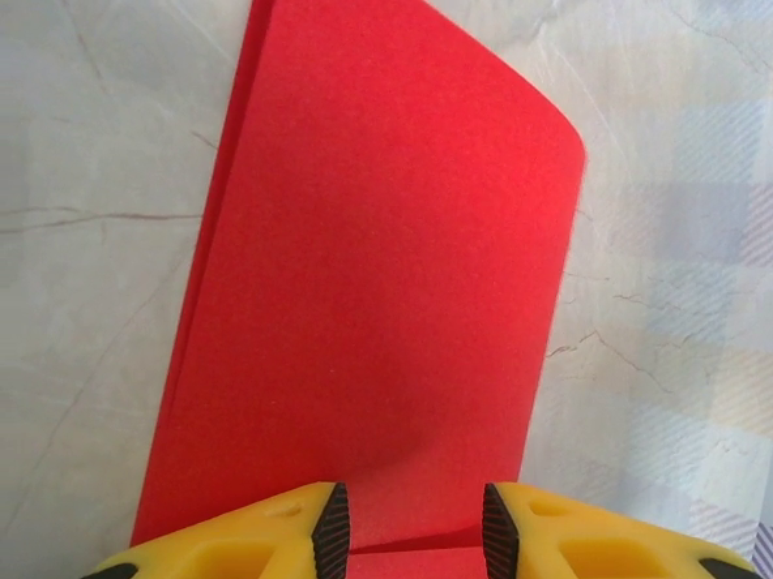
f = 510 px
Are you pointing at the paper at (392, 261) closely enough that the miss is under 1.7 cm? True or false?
False.
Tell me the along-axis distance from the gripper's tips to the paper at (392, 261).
Roughly 2.2 cm ahead of the tips.
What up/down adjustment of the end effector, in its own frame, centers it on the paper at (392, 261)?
It's 3.9 cm up.
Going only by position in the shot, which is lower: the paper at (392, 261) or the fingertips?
The fingertips are lower in the shot.
